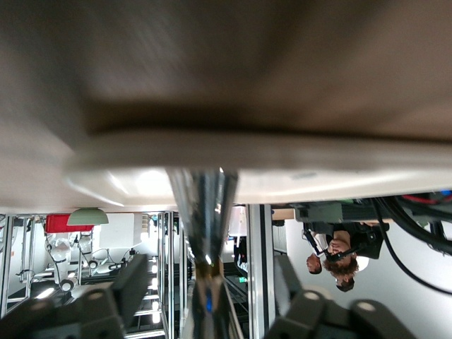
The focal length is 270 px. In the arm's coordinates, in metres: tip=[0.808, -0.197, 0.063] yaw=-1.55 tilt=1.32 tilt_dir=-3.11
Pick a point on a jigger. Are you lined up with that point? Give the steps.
Jigger: pixel (205, 193)
Spot straight below the gripper: (207, 183)
Offset right in the picture ≈ 0.003 m
Offset up in the picture ≈ 0.060 m (measured in the arm's xy plane; from this camera angle, the point appears below the landing spot)
Picture right, in the arm's axes = (cos(yaw), sin(yaw)) = (cos(-1.55), sin(-1.55)) = (0.021, -1.000)
Picture up, in the arm's axes = (-sin(yaw), cos(yaw)) = (1.000, 0.021)
Move = offset right × picture right + offset up × picture up = 0.003 × (0.021, -1.000) + 0.060 × (1.000, 0.021) = (0.060, -0.002) m
Goal = tip + move = (0.808, -0.197) + (0.060, -0.002) = (0.868, -0.199) m
Distance to move = √(0.060² + (-0.002)²) = 0.060 m
Lined up (within 0.02 m)? 0.060 ≥ 0.02, so no
